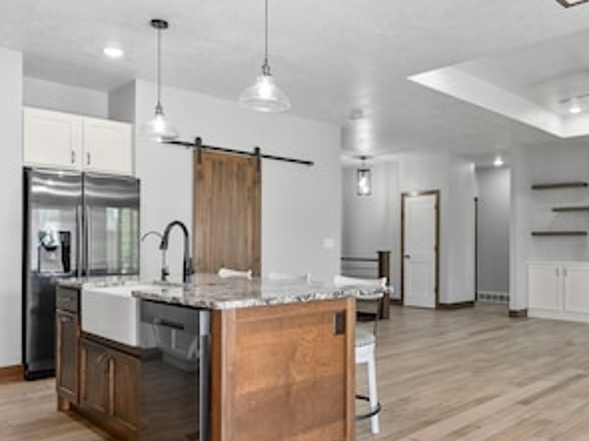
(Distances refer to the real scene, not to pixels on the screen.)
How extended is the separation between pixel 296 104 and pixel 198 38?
6.67 feet

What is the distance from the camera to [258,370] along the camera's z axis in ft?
8.13

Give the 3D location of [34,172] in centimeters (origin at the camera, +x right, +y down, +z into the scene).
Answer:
(-208, -37, 503)

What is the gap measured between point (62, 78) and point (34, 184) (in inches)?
53.4

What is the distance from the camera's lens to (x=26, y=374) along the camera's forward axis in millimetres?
4912

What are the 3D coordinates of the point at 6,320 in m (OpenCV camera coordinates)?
(-2.28, 0.83, 4.93)

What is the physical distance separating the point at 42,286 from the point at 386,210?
6.67 m

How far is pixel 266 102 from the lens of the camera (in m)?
3.26

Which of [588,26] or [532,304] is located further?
[532,304]

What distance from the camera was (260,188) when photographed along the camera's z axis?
6621 mm

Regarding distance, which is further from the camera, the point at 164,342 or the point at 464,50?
the point at 464,50

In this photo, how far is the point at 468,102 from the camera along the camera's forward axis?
6038 millimetres

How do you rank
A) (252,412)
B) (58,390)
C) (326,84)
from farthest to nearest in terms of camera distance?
(326,84) → (58,390) → (252,412)

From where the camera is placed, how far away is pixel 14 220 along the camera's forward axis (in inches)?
198

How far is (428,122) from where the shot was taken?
278 inches

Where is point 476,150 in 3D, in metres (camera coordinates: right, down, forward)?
(2.99, -1.13, 8.93)

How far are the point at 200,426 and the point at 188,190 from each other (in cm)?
384

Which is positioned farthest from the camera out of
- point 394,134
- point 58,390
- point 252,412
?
point 394,134

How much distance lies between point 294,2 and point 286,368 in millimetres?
2466

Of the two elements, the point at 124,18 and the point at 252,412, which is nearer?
the point at 252,412

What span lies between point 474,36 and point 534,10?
57 centimetres

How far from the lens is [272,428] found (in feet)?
8.25

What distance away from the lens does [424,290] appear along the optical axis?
377 inches
